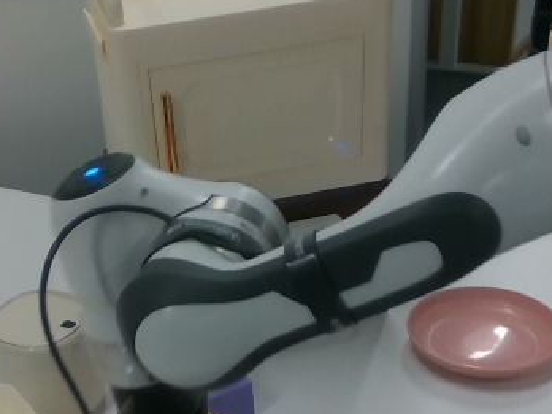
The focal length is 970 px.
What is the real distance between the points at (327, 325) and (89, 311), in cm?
22.0
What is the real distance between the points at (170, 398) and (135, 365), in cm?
5.2
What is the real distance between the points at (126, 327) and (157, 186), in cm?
11.7
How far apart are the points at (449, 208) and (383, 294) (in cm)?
6.8
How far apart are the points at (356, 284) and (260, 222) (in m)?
0.125
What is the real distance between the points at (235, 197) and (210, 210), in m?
0.026
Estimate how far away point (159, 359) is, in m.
0.646
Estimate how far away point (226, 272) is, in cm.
63.2
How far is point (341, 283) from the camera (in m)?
0.604
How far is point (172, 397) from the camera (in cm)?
81.0
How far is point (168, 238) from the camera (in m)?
0.687
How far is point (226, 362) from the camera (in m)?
0.643
